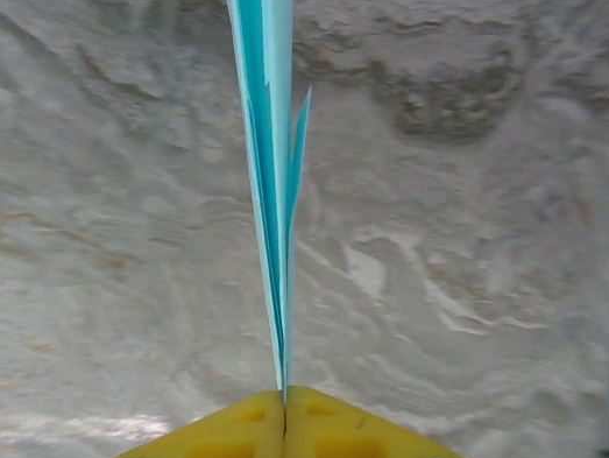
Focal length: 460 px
the tabletop at (45, 252) distance from lens	19.4 centimetres
distance the tabletop at (45, 252) to the spot at pixel (90, 333)	4.2 centimetres
the spot at pixel (90, 333) observed depth	20.2 centimetres
closer one (the spot at pixel (515, 233), the spot at pixel (108, 420))	the spot at pixel (108, 420)
the spot at pixel (318, 92) depth estimate	24.8 centimetres
the spot at pixel (19, 115) distance from the spot at pixel (92, 14)	5.6 centimetres
the spot at pixel (515, 233) distance from the spot at pixel (108, 420)	27.0 centimetres
the spot at pixel (143, 438) distance from viewpoint	21.3 centimetres
